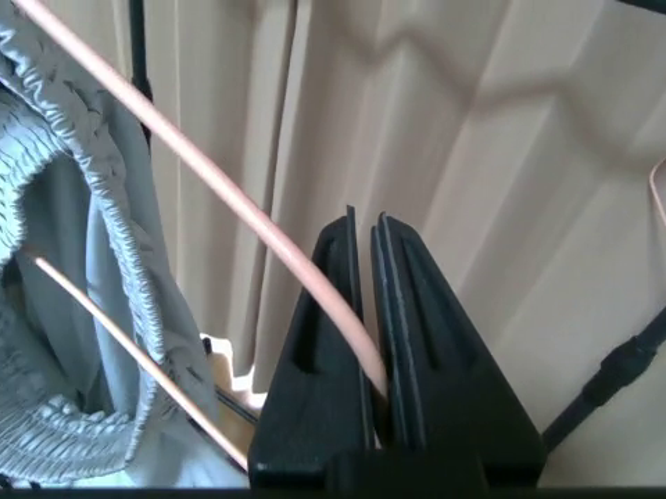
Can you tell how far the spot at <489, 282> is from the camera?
About 733 millimetres from the camera.
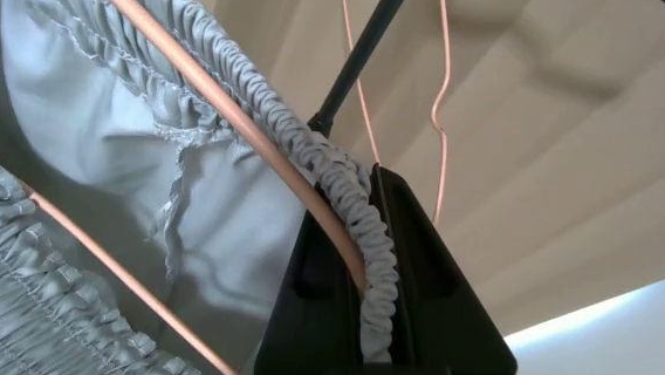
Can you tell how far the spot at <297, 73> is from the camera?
About 653 millimetres from the camera.
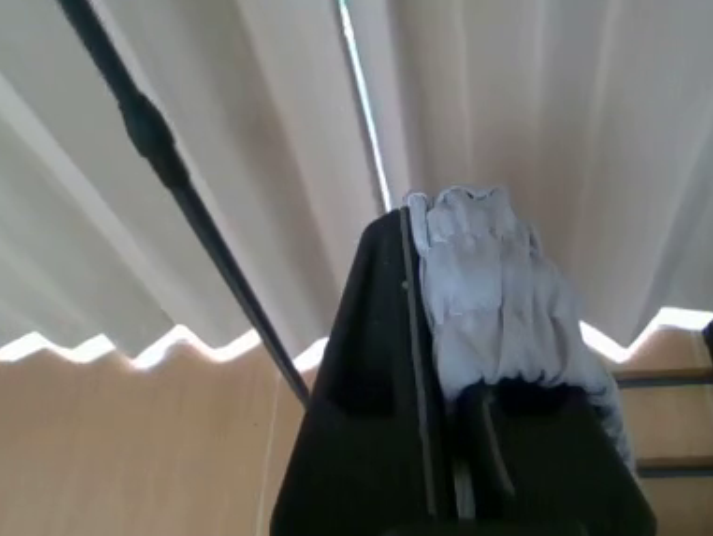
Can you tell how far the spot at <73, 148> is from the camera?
About 799 millimetres from the camera.
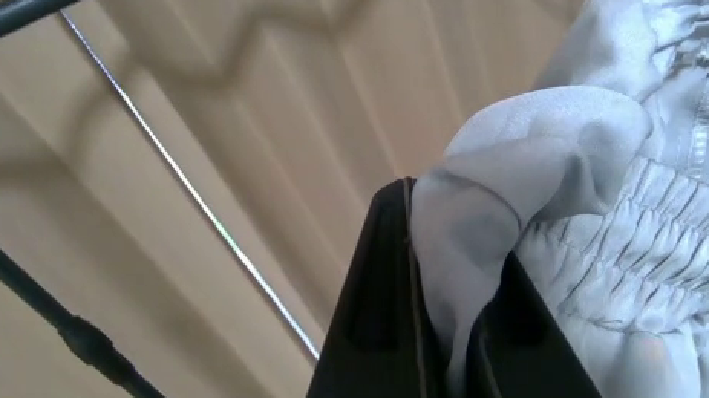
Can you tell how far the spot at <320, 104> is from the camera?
About 710 millimetres from the camera.
